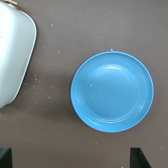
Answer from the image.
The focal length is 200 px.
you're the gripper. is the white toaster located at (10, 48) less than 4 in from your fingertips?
no
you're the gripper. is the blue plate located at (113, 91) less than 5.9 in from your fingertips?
no
